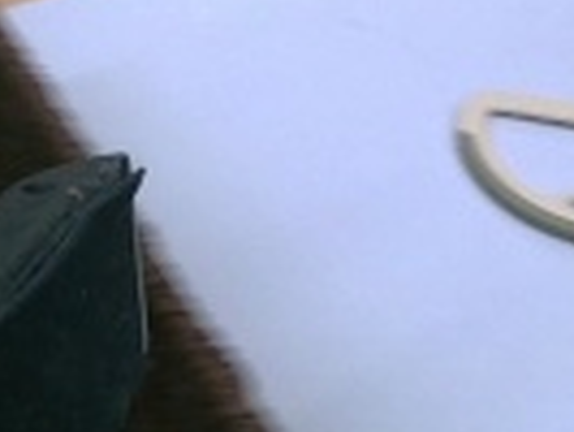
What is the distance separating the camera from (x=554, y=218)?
1.080 ft

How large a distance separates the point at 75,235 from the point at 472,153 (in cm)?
28.6

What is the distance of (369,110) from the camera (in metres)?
0.380

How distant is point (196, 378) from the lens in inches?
6.05

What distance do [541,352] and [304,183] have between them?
10.9cm

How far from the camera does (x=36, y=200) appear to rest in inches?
3.55

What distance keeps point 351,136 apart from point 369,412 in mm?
124

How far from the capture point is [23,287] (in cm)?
7.6

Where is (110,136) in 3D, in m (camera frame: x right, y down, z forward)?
(-0.067, -0.032, 0.374)

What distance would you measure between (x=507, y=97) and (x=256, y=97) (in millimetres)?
103

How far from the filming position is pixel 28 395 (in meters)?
0.077

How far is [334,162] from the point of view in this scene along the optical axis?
1.179ft

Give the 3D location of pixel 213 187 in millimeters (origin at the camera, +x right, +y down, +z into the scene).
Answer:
(-26, -11, 352)

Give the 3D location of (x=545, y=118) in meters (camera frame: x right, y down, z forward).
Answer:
(0.106, -0.040, 0.371)

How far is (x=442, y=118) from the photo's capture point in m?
0.374

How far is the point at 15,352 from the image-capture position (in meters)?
0.075

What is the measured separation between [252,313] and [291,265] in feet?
0.077
